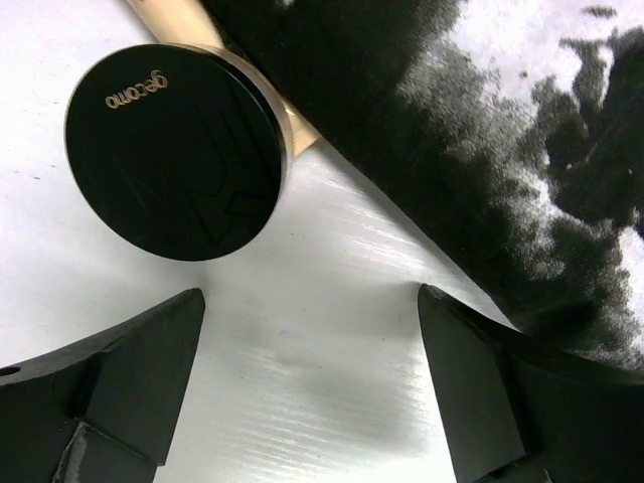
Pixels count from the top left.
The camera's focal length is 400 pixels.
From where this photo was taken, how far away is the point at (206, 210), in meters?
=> The point at (206, 210) sits about 0.107 meters away.
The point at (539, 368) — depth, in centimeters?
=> Somewhere near 7.2 centimeters.
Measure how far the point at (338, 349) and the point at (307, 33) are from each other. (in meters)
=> I'd say 0.110 meters.
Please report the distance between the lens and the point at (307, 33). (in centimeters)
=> 10.8 centimeters or so.
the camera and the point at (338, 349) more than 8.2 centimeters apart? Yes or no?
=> Yes
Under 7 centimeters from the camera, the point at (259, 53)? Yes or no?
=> No
